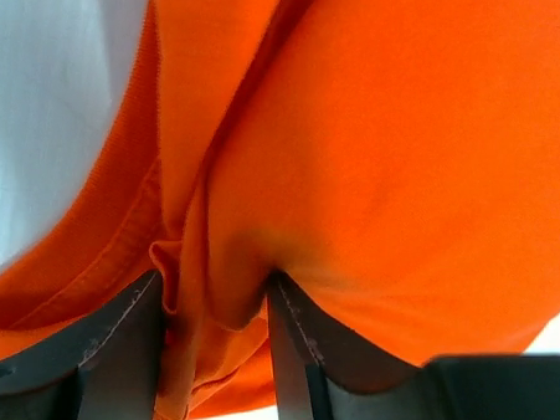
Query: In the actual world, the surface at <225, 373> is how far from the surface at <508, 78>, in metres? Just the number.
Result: 0.119
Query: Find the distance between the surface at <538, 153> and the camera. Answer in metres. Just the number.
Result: 0.145
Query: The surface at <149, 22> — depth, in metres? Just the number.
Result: 0.125
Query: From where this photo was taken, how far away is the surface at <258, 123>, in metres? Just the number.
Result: 0.121
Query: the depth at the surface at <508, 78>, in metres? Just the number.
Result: 0.132
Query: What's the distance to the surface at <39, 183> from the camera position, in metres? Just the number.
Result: 0.132
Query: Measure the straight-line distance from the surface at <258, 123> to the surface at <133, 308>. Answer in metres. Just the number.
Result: 0.054
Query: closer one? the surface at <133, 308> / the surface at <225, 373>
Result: surface at <133, 308>
